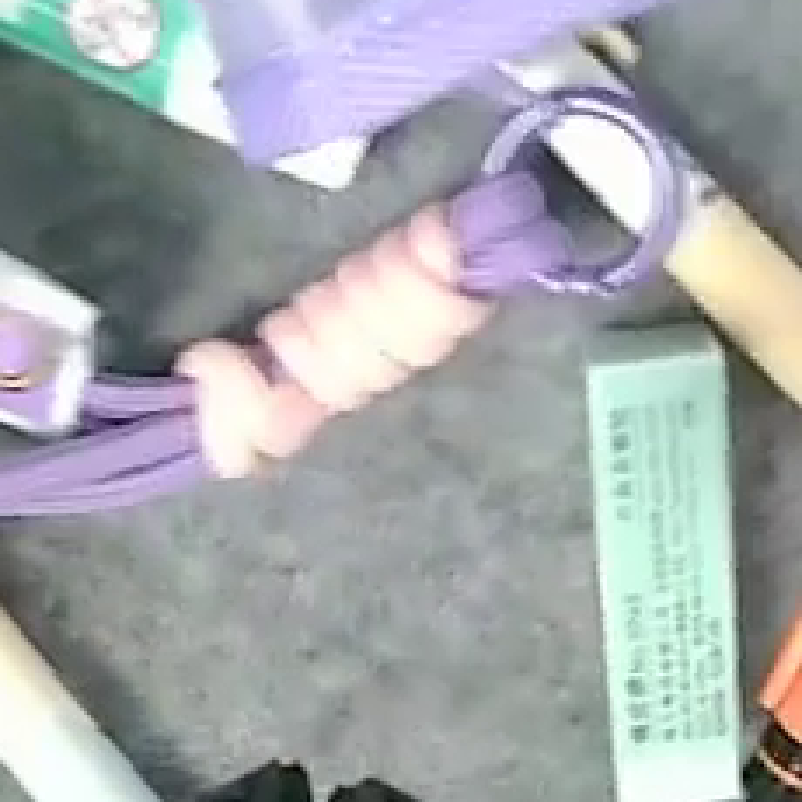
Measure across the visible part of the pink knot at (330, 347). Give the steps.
Real span: about 3.7 cm
Edge pixels: (197, 426), (462, 271)
Apparent span = sqrt((462 - 197)^2 + (426 - 271)^2) = 307 px
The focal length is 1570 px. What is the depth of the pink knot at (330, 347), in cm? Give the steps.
Depth = focal length * real span / apparent span = 1570 * 3.7 / 307 = 18.9 cm
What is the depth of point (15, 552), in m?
0.207
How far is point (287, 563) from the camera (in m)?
0.207
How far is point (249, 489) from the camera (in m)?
0.204
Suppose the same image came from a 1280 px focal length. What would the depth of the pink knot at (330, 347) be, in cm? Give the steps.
Depth = focal length * real span / apparent span = 1280 * 3.7 / 307 = 15.4 cm
